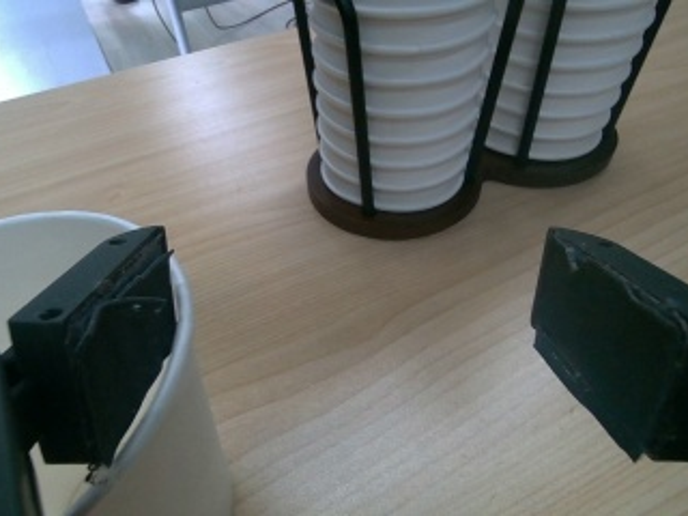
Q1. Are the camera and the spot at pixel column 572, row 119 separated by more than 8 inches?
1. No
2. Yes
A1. 2

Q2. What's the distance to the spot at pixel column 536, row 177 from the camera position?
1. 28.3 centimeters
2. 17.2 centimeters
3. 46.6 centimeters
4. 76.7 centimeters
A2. 1

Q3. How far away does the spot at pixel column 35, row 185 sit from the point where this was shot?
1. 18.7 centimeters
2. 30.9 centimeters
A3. 2

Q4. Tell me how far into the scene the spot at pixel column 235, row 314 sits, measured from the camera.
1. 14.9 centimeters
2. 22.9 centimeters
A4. 2

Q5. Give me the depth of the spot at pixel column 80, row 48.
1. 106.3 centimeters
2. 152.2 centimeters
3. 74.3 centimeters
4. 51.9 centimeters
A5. 2

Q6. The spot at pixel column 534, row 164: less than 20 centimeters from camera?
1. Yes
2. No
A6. 2

